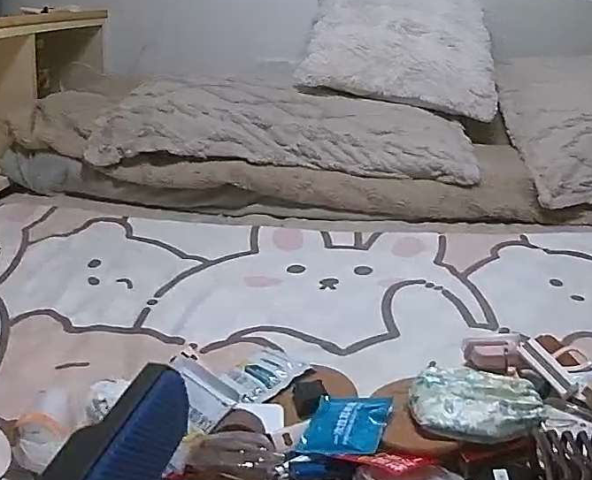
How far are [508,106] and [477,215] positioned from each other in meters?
0.313

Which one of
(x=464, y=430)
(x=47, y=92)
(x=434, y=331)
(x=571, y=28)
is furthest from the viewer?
(x=47, y=92)

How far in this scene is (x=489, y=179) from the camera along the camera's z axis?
0.873 meters

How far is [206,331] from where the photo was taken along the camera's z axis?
58.2cm

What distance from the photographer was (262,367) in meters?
0.516

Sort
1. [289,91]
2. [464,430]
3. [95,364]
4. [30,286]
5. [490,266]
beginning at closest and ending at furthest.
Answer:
1. [464,430]
2. [95,364]
3. [30,286]
4. [490,266]
5. [289,91]

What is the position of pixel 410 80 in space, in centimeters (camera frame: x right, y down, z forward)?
(20.5, -29.5, 96.0)

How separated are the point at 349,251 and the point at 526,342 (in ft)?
1.068

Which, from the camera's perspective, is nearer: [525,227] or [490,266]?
[490,266]

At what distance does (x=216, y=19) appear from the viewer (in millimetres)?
1217

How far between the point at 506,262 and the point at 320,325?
0.290m

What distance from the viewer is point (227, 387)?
423 mm

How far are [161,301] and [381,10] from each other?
72.0 centimetres

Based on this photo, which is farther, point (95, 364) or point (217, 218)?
point (217, 218)

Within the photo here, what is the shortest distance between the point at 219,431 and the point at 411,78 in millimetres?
766

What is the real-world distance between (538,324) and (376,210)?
1.182 feet

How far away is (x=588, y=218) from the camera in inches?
33.30

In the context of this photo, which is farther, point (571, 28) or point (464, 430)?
point (571, 28)

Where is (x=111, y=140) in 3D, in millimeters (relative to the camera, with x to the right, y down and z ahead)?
(-317, -161, 872)

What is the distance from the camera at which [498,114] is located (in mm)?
1036

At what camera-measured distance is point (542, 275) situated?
0.667m

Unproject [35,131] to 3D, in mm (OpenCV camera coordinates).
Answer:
(-482, -186, 899)

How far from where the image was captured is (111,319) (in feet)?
1.937
